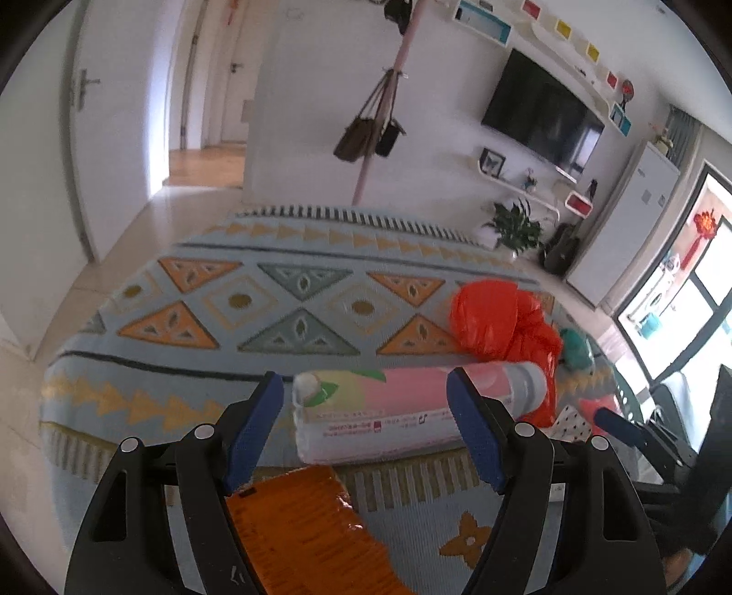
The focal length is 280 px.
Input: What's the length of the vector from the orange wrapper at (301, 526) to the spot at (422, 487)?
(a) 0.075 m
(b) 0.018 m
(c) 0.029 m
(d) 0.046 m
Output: (a)
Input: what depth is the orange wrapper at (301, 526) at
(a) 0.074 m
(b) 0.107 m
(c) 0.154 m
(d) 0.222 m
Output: (b)
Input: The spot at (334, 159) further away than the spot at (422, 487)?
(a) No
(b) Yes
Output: (b)
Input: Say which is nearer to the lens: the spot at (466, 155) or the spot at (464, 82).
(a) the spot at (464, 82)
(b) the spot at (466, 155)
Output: (a)
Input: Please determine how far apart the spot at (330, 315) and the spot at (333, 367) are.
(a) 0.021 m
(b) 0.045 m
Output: (b)
